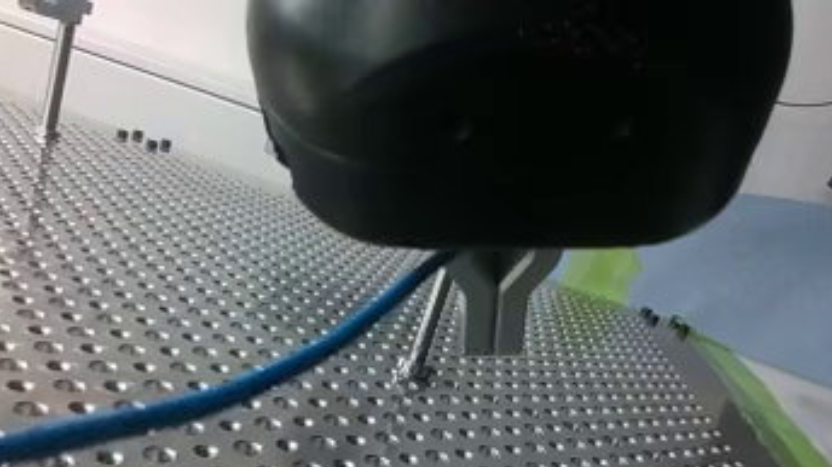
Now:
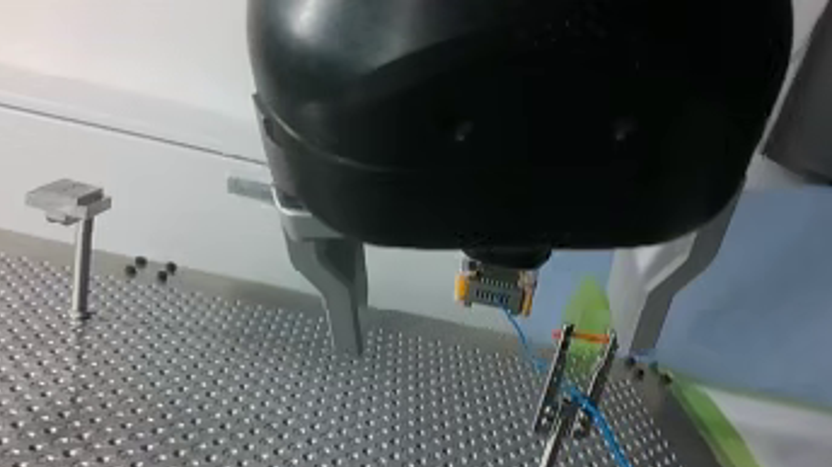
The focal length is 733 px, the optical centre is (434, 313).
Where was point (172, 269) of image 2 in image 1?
[167, 145]
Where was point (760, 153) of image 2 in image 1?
[826, 183]
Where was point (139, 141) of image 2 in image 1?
[188, 93]
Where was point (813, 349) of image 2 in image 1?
out of view
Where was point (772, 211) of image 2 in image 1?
out of view
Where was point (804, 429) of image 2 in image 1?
out of view
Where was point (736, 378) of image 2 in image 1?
hidden
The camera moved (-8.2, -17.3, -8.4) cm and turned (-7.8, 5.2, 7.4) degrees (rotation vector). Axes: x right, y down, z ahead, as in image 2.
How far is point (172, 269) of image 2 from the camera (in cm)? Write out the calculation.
Same point in image 1: (167, 145)
Lens distortion: small
Corrected for the turn = (167, 145) rotated by (7.8, -5.2, -7.4) degrees = (48, 71)
Disparity in y = 71 - 269 = -198 px
Pixels from centre = 71 - 313 = -242 px
Depth = (focal length · move down - pixels from centre · move ahead) / disparity = (733 · (-17.3) - (-242) · (-8.4)) / (-198) = (-12680.9 - 2032.8) / (-198) = -14713.7 / (-198) = 74.3 cm
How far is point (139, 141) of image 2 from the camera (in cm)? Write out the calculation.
Same point in image 1: (188, 93)
Lens distortion: small
Corrected for the turn = (188, 93) rotated by (7.8, -5.2, -7.4) degrees = (61, 10)
Disparity in y = 10 - 141 = -131 px
Pixels from centre = 10 - 313 = -303 px
Depth = (focal length · move down - pixels from centre · move ahead) / disparity = (733 · (-17.3) - (-303) · (-8.4)) / (-131) = (-12680.9 - 2545.2) / (-131) = -15226.1 / (-131) = 116.2 cm
